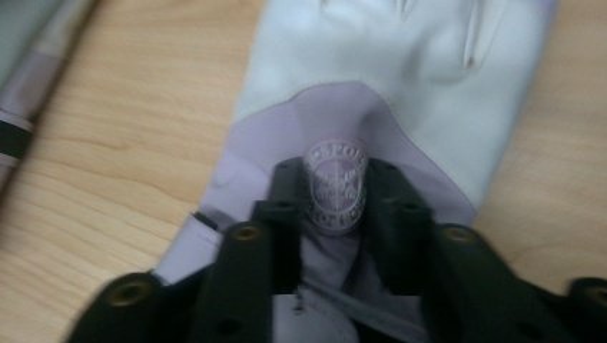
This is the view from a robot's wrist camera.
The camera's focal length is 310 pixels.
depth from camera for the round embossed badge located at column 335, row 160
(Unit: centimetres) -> 9.6 cm
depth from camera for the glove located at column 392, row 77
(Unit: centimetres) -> 12.3 cm
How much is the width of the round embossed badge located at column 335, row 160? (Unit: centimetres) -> 1.7 cm
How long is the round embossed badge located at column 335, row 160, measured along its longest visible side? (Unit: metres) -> 0.029 m
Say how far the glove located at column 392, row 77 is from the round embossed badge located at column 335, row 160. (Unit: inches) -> 2.0 in
